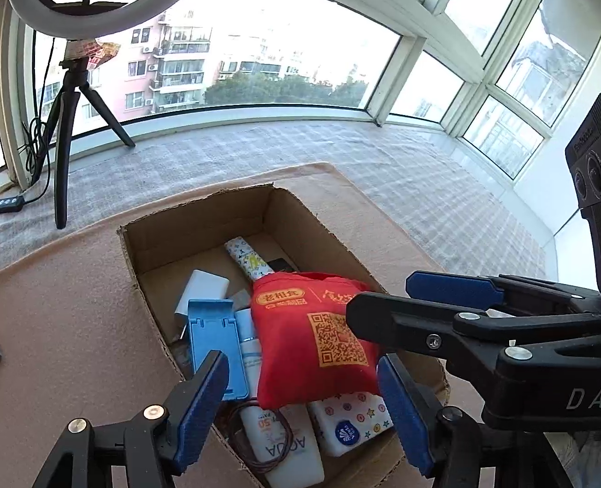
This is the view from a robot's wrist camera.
Operator: Need the camera-distance difference: the blue phone stand at x=210, y=335 minus the white sunscreen bottle at x=284, y=450. [centimeters] Return JSON.
Robot: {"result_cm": 4.4}
Operator: Need the camera-distance difference: the surface at x=508, y=161 minus the red cloth bag at x=316, y=335. [centimeters] Return JSON.
Robot: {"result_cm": 98.2}
Operator: Need the camera-distance difference: the surface at x=484, y=163 minus the open cardboard box at x=141, y=261. [centimeters] Return JSON.
Robot: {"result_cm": 95.6}
Operator: Kindly provide the distance between the open cardboard box at x=141, y=261 and the red cloth bag at x=316, y=335. [centimeters] Return JSON.
Robot: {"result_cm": 17.5}
Operator: Going by depth from the camera, is the surface at x=205, y=257 the nearer one relative to the surface at x=202, y=147? Return JSON.
Robot: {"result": true}
